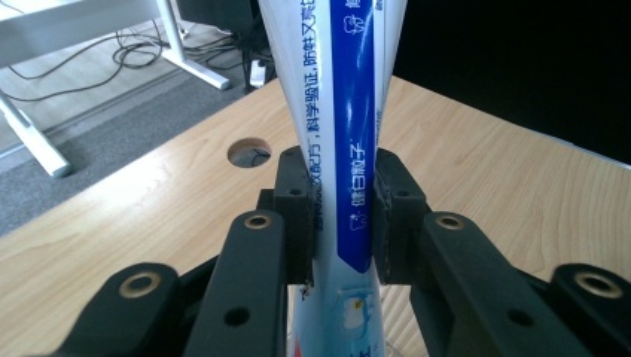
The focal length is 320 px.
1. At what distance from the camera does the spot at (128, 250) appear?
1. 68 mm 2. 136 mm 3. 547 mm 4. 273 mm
4.
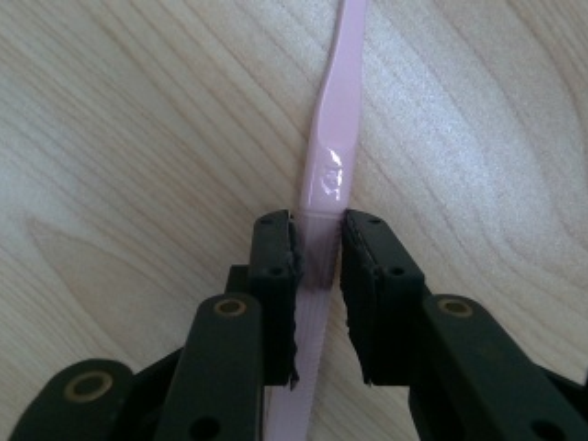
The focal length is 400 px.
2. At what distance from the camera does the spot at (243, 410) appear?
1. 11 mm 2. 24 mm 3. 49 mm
3.
